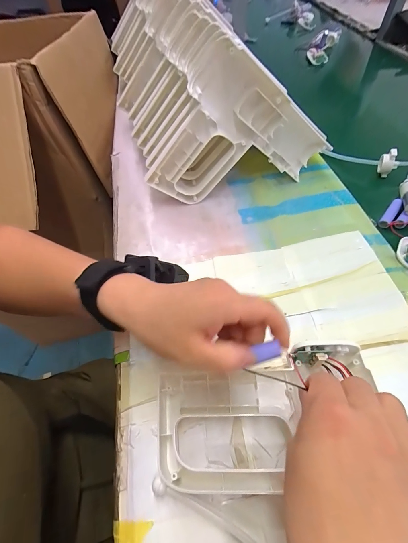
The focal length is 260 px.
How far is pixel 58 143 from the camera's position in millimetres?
444

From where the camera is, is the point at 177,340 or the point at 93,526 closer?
the point at 177,340

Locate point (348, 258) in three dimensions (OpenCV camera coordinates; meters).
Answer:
(0.176, -0.016, 0.310)

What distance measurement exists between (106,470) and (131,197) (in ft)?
1.18

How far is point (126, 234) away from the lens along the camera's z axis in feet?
1.20

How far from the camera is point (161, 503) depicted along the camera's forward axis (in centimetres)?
19.6

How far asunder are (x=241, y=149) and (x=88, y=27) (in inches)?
18.87

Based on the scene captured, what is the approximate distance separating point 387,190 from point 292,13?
0.85 meters

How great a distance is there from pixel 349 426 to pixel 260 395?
11.0 cm

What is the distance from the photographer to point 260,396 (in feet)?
0.74

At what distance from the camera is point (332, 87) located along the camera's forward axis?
4.960ft

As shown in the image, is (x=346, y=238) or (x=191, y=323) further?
(x=346, y=238)

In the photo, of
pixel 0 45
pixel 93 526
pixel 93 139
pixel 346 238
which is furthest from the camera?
pixel 0 45

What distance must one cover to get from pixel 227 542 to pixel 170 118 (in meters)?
0.45

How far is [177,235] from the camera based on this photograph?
14.25 inches

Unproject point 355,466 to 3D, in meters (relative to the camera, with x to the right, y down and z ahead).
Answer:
(0.071, 0.091, 0.116)

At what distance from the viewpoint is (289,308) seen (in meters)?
0.28

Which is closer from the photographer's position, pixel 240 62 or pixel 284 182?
pixel 240 62

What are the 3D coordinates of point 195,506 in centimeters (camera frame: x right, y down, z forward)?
(-0.7, 18.3, 19.4)

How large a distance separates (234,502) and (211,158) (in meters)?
0.41

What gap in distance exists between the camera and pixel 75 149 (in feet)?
1.50

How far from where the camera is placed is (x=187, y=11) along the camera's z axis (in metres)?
0.35

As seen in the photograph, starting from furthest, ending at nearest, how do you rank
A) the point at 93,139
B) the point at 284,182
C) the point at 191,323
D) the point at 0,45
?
the point at 0,45 > the point at 93,139 > the point at 284,182 > the point at 191,323
